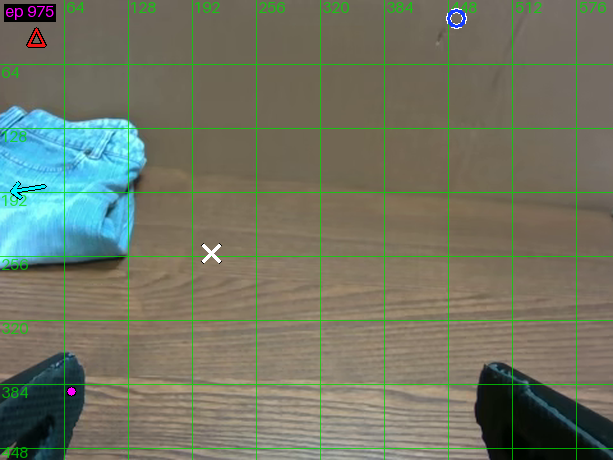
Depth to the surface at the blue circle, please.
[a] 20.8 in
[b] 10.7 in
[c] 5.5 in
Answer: [a]
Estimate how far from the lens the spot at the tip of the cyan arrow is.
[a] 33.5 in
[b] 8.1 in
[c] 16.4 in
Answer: [c]
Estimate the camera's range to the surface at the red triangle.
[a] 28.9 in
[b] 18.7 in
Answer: [b]
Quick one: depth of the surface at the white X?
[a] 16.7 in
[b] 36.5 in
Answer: [a]
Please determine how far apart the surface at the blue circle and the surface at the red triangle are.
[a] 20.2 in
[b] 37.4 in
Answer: [a]
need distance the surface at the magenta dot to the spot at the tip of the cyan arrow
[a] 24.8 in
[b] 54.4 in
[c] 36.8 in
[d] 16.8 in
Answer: [d]
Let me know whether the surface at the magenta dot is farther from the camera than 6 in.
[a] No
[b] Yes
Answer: [a]
